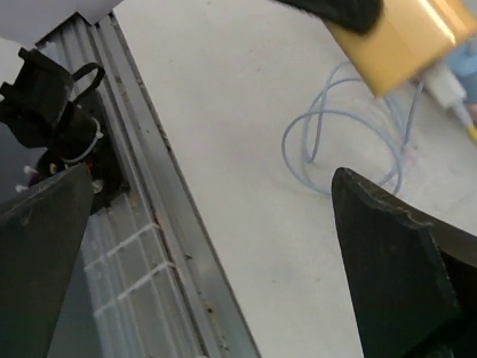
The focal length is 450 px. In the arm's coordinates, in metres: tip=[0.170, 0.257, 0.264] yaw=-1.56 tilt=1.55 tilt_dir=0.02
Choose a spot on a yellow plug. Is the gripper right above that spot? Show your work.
Yellow plug: at (424, 22)
Where the gripper would land: (366, 337)
Gap right in the image ≈ 0.078 m
Gap up in the image ≈ 0.039 m
Image right, in the arm's axes = (cos(yaw), sin(yaw)) = (cos(-1.56), sin(-1.56)) = (0.011, -1.000)
Image up, in the arm's axes = (-sin(yaw), cos(yaw)) = (1.000, 0.011)
Move = gap right × image right + gap up × image up = 0.078 × (0.011, -1.000) + 0.039 × (1.000, 0.011) = (0.040, -0.078) m
Target = tip + move = (0.170, 0.257) + (0.040, -0.078) = (0.210, 0.179) m
Distance to move = √(0.040² + (-0.078)²) = 0.088 m
Lined up (within 0.02 m)? 0.088 ≥ 0.02, so no
